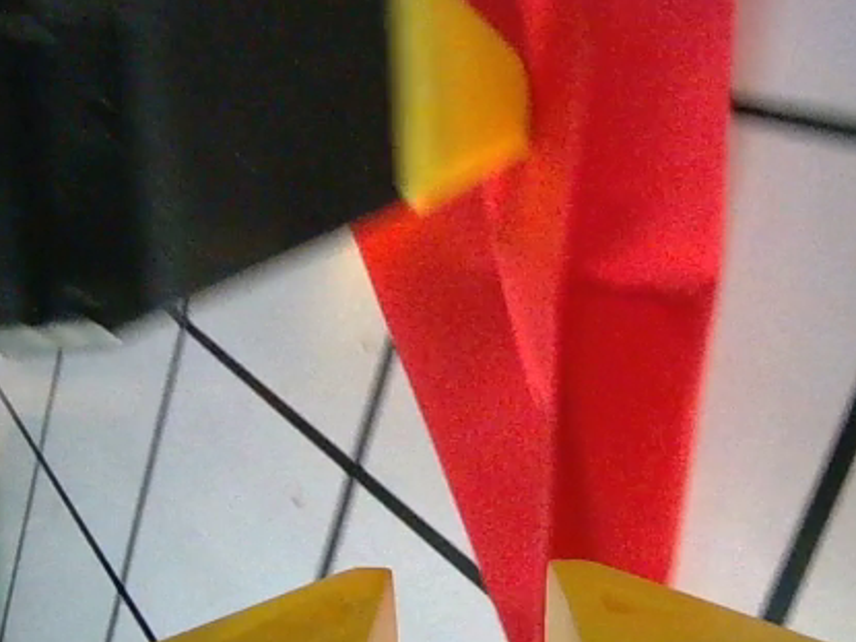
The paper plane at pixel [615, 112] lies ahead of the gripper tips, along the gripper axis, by 7.5 centimetres.
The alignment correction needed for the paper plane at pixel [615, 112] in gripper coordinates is 2.7 centimetres to the right and 3.9 centimetres up.
